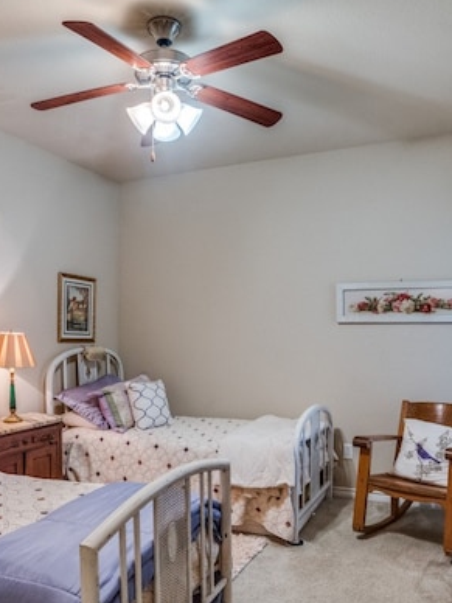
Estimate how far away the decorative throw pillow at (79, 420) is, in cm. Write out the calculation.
Opposite edges: (63, 423), (100, 427)
Real size ~ 26.4 cm
Size in pixels = sqrt((100 - 63)**2 + (427 - 423)**2) = 37 px
Focal length ~ 560 px
Depth = focal length * real size / size in pixels = 560 * 26.4 / 37 = 399.6 cm
